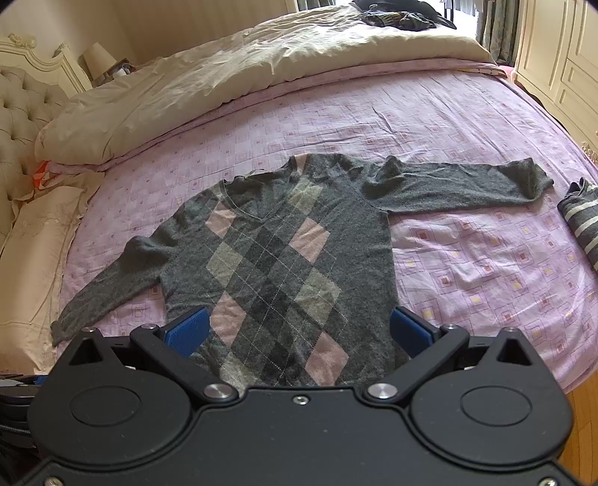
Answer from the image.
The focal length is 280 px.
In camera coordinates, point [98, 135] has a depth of 71.6 cm.
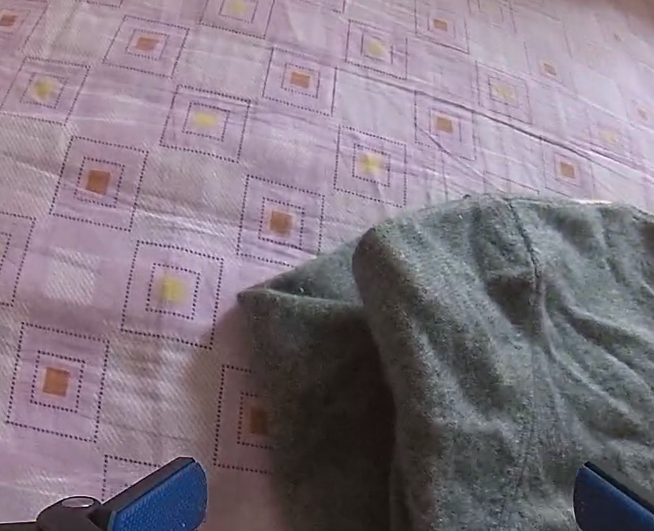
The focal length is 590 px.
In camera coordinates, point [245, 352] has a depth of 22.6 cm.
